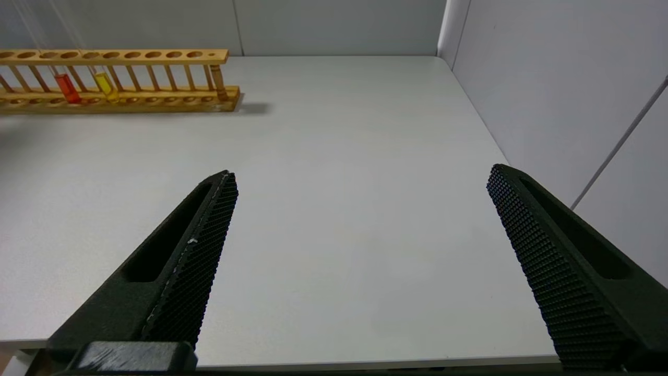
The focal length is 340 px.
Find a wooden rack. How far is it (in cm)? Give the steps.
Position in the image: (168, 97)
Edge pixels: (119, 50), (119, 112)
Size in the image = 112 - 50 = 62 px
True size ≈ 9.3 cm
Depth = focal length × true size / size in the image = 340 × 9.3 / 62 = 51.0 cm
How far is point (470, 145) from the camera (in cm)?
52.5
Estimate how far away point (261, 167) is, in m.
0.45
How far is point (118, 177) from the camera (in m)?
0.40
